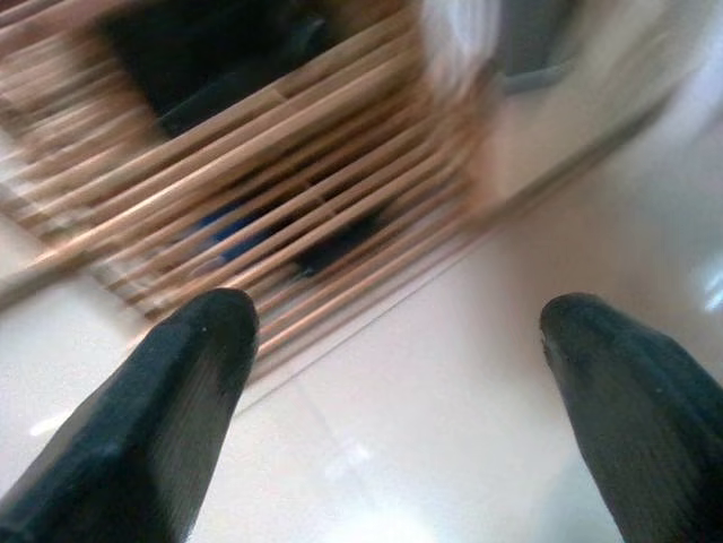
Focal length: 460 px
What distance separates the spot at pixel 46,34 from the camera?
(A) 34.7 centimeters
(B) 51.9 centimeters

(A)

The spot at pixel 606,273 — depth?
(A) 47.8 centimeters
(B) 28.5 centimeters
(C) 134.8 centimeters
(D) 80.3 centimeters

(D)

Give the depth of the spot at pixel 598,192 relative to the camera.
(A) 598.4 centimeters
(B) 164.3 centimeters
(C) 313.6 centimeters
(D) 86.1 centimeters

(D)

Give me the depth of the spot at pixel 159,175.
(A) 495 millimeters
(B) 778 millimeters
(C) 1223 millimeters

(A)

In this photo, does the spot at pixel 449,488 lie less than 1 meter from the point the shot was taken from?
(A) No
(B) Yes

(B)

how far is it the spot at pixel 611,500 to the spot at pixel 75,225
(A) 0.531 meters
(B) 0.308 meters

(A)

